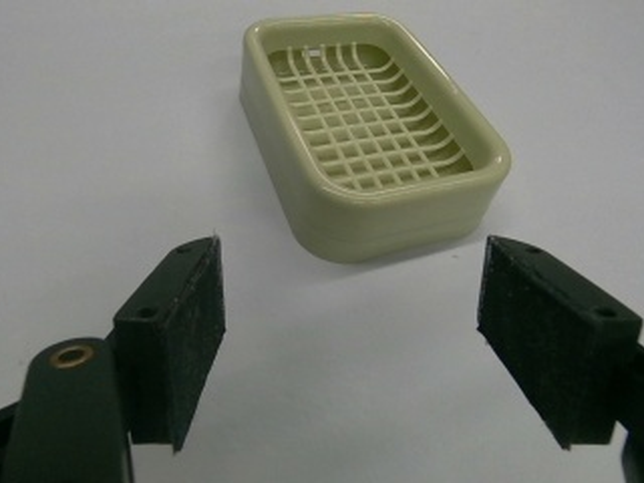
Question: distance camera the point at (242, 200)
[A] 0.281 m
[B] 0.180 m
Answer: [B] 0.180 m

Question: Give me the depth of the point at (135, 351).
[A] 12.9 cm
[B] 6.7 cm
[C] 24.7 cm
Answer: [B] 6.7 cm

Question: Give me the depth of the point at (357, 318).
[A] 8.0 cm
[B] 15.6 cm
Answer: [B] 15.6 cm

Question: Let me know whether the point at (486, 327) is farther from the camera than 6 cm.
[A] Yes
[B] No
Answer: [A] Yes

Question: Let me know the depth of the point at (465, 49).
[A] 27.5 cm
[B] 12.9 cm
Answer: [A] 27.5 cm

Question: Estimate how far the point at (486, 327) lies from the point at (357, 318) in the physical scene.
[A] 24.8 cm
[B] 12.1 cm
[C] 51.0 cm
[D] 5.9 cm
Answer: [D] 5.9 cm

